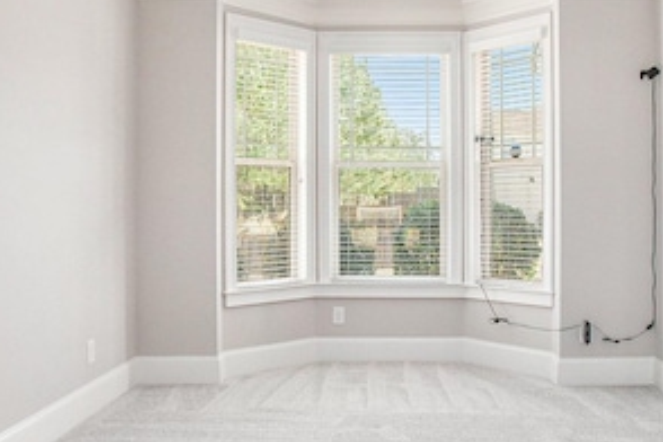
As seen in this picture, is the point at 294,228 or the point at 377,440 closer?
the point at 377,440

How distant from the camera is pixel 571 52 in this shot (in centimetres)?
413

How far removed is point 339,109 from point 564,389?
2.46 metres

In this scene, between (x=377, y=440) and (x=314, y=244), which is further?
(x=314, y=244)

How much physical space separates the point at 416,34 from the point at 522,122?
101 cm

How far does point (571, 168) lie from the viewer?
4.15 metres

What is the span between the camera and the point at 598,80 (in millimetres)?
4117

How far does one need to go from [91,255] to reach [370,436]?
1813 mm

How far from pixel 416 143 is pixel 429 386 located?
5.69 feet

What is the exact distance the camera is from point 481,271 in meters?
4.71

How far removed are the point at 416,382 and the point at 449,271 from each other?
90 centimetres

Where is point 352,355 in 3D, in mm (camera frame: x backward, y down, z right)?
(-4874, 977, 174)

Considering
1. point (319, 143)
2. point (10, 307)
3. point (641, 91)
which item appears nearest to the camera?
point (10, 307)

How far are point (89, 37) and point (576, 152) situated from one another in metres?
2.97

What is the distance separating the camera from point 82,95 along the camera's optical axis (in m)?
3.67

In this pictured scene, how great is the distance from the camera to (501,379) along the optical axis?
170 inches

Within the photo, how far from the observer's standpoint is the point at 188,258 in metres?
4.37

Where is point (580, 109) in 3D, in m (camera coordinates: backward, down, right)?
(-4.13, -0.72, 1.61)

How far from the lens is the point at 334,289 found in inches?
192

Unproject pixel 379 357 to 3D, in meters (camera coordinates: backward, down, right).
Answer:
(-4.86, 0.99, 0.37)

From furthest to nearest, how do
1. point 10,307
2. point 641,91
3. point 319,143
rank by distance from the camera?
point 319,143, point 641,91, point 10,307

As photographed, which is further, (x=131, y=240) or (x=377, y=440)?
(x=131, y=240)

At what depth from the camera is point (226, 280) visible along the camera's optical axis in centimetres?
443
